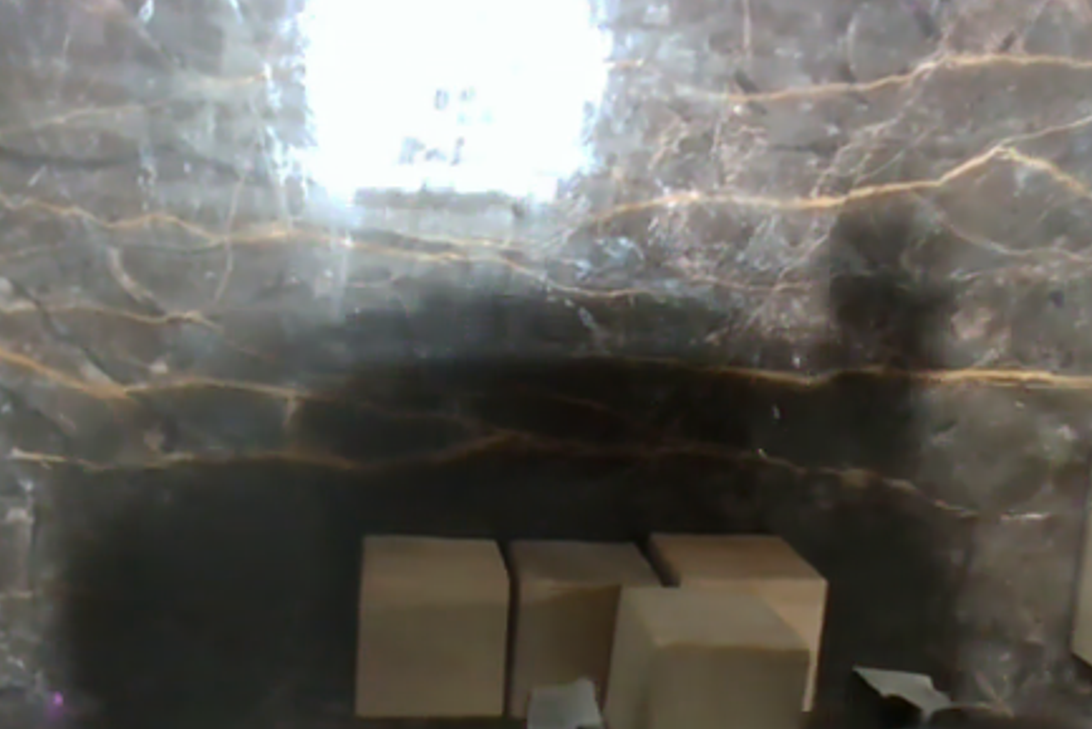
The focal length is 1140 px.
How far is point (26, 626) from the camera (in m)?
0.249
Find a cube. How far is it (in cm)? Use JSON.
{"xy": [437, 591], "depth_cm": 22.7}
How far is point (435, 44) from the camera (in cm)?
23.1
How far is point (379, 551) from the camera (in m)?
0.243
